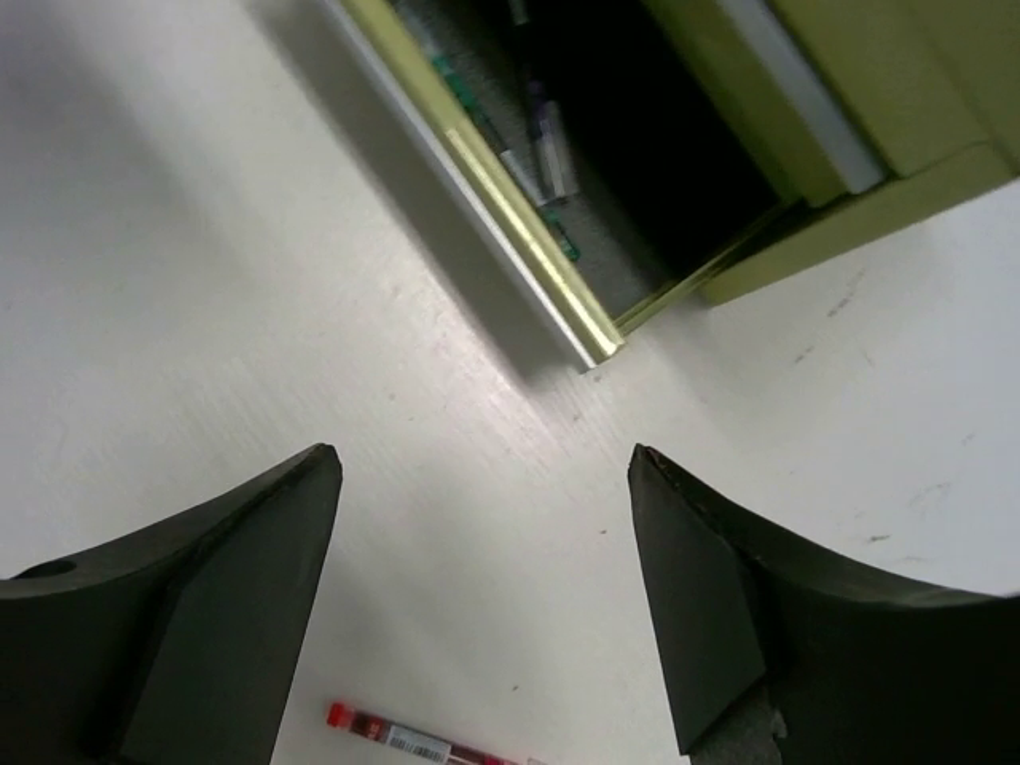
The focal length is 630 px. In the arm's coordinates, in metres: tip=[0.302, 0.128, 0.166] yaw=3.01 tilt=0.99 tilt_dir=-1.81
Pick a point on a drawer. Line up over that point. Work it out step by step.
Drawer: pixel (674, 203)
Going straight down, the gripper lands at: (449, 456)
Error right in the image ≈ 0.107 m
Error up in the image ≈ 0.123 m
Image right, in the arm's axes = (cos(yaw), sin(yaw)) = (cos(3.01), sin(3.01)) = (-0.991, 0.131)
Image up, in the arm's axes = (-sin(yaw), cos(yaw)) = (-0.131, -0.991)
Move = error right × image right + error up × image up = 0.107 × (-0.991, 0.131) + 0.123 × (-0.131, -0.991) = (-0.122, -0.108) m
Goal = tip + move = (0.302, 0.128) + (-0.122, -0.108) = (0.180, 0.020) m
Length of the move = √((-0.122)² + (-0.108)²) = 0.163 m
Lined up already (within 0.02 m)? 0.163 ≥ 0.02, so no
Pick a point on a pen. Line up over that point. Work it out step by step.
Pen: pixel (376, 729)
Going straight down, the gripper lands at: (449, 456)
Error right in the image ≈ -0.032 m
Error up in the image ≈ -0.124 m
Image right, in the arm's axes = (cos(yaw), sin(yaw)) = (cos(3.01), sin(3.01)) = (-0.991, 0.131)
Image up, in the arm's axes = (-sin(yaw), cos(yaw)) = (-0.131, -0.991)
Move = error right × image right + error up × image up = -0.032 × (-0.991, 0.131) + (-0.124) × (-0.131, -0.991) = (0.048, 0.119) m
Goal = tip + move = (0.302, 0.128) + (0.048, 0.119) = (0.350, 0.247) m
Length of the move = √(0.048² + 0.119²) = 0.128 m
Lined up already (within 0.02 m)? 0.128 ≥ 0.02, so no
